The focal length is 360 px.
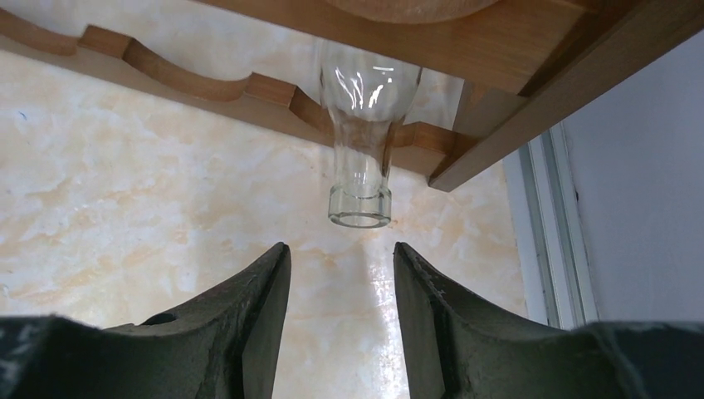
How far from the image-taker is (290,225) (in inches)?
8.86

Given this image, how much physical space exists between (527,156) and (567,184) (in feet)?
0.159

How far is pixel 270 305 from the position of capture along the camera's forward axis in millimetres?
107

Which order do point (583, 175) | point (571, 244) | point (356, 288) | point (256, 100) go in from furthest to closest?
point (583, 175) → point (571, 244) → point (356, 288) → point (256, 100)

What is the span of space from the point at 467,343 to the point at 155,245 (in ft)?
0.689

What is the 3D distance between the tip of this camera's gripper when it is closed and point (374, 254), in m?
0.079

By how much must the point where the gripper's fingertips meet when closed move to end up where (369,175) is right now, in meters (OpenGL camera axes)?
(0.012, 0.033, -0.021)

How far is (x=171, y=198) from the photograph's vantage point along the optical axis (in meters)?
0.224

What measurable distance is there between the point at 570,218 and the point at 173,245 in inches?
11.12

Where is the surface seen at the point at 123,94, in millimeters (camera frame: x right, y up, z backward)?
(-151, 71, -234)

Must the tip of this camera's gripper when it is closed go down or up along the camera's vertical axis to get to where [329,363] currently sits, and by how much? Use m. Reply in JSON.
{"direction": "down", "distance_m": 0.075}

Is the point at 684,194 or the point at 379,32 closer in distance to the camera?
the point at 379,32

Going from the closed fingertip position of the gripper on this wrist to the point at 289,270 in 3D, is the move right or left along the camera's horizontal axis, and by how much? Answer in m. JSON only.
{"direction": "left", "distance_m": 0.022}

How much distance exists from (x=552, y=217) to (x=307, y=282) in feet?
0.591

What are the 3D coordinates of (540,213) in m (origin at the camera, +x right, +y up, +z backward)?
(0.132, -0.008, -0.251)

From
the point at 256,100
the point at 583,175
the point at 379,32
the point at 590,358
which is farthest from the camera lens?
the point at 583,175

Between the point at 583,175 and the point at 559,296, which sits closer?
the point at 559,296

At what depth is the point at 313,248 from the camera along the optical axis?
223mm

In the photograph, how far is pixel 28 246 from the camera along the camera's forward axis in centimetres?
21.4

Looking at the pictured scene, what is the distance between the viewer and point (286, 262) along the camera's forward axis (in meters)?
0.137

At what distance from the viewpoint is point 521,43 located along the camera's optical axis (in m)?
0.102

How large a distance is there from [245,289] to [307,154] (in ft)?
0.493

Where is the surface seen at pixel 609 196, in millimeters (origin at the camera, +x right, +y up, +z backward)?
(190, 4, -262)

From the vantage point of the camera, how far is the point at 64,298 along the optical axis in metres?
0.210

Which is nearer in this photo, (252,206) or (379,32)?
(379,32)

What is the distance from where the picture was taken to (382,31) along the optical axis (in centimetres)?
11.1
